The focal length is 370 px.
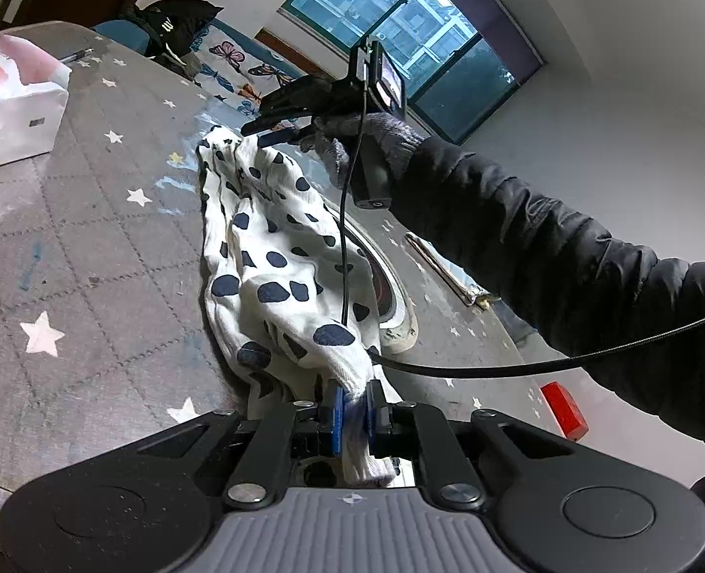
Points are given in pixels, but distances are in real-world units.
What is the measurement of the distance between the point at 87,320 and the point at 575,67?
363.5cm

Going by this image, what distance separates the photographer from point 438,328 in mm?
533

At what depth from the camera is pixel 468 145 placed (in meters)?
3.231

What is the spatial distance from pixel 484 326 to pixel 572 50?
2.986 meters

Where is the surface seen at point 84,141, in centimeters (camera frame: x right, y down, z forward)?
(-24.5, -13.6, 24.7)

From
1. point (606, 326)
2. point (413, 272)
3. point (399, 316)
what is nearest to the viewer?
point (606, 326)

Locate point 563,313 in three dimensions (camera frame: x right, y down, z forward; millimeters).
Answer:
(183, 22, 278)

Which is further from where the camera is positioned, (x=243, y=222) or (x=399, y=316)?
(x=399, y=316)

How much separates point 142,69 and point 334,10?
103.28 inches

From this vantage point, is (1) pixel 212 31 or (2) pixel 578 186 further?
(2) pixel 578 186

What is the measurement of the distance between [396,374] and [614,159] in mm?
2609

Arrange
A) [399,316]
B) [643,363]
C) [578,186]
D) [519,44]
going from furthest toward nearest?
[519,44]
[578,186]
[399,316]
[643,363]

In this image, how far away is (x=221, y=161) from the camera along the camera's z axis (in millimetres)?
392

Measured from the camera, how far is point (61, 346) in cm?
13.9

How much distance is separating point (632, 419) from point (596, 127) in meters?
2.101

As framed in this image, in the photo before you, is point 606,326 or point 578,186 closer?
point 606,326

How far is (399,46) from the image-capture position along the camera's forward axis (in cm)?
261.3

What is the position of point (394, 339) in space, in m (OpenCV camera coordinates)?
(0.048, 0.060, 0.410)

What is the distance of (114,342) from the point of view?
167mm

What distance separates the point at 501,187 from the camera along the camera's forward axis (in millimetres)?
303

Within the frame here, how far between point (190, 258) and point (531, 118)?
10.933 ft

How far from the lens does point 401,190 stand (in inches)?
13.40

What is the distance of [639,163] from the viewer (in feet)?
5.892
